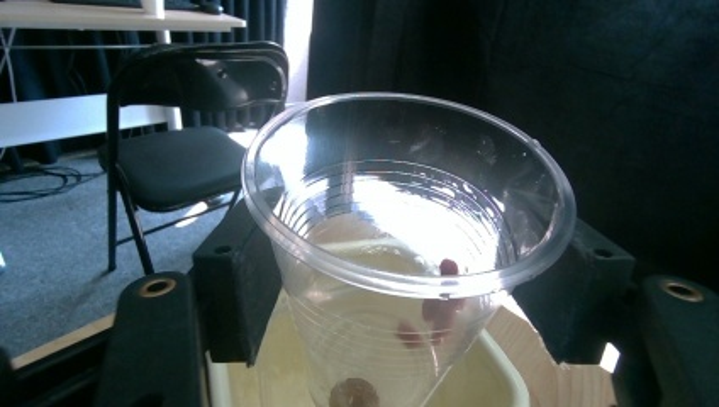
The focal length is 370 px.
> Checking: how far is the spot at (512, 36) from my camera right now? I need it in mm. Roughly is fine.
About 1076 millimetres.
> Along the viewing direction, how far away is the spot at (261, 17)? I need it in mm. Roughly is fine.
About 2030 millimetres.
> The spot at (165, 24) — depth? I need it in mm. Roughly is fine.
About 1179 millimetres.
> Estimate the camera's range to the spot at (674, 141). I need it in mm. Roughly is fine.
About 892 millimetres.
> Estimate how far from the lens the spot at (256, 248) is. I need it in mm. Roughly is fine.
About 80 millimetres.
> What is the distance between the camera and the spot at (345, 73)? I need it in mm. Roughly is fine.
About 1352 millimetres.
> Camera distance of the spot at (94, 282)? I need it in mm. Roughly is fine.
About 1162 millimetres.
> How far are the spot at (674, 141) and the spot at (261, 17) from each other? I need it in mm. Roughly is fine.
About 1945 millimetres.
